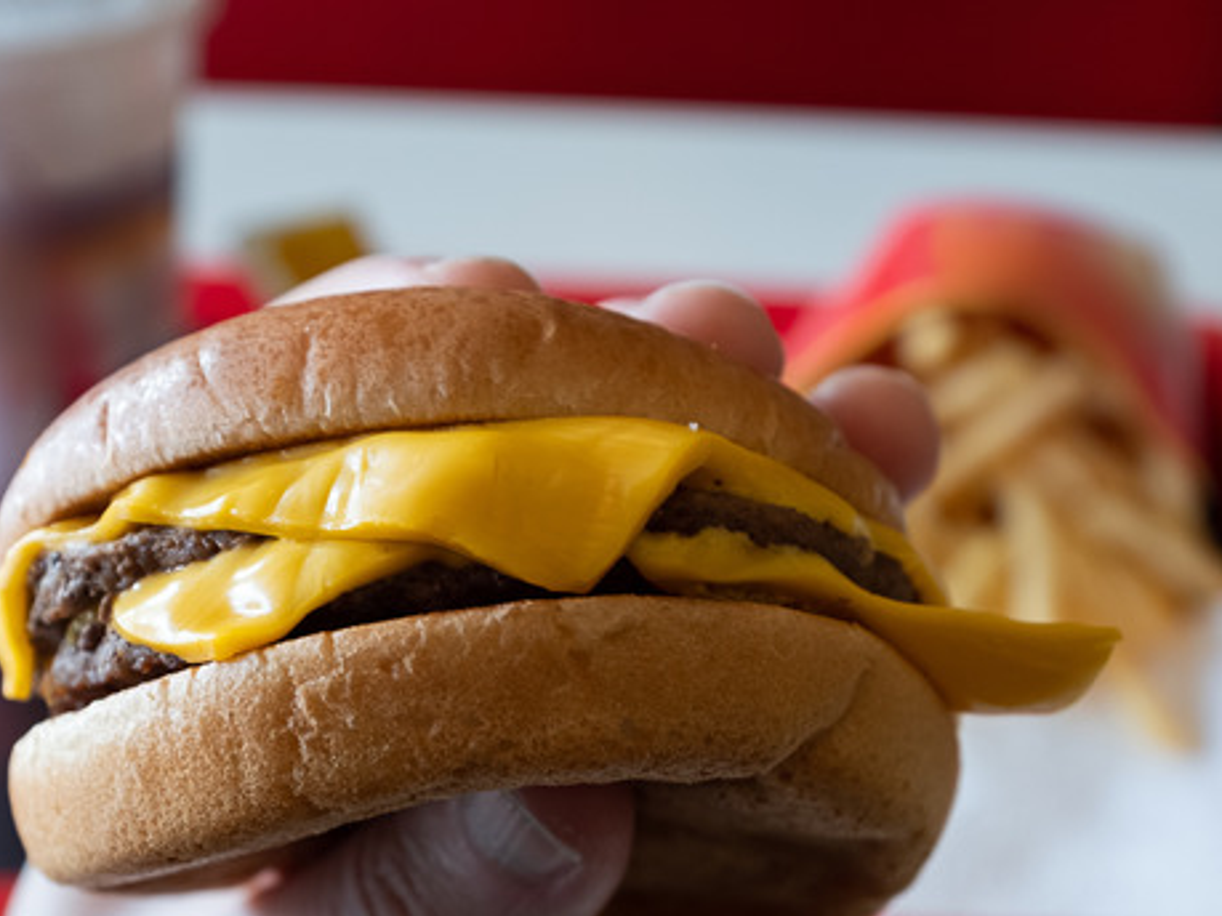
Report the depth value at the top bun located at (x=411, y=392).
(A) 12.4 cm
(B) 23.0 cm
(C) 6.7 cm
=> B
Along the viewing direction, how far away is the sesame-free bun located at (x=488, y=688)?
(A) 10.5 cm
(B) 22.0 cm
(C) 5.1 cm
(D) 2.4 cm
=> B
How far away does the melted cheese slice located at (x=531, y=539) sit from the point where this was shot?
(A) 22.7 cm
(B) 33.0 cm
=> A
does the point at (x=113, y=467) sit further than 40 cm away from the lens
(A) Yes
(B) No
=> B
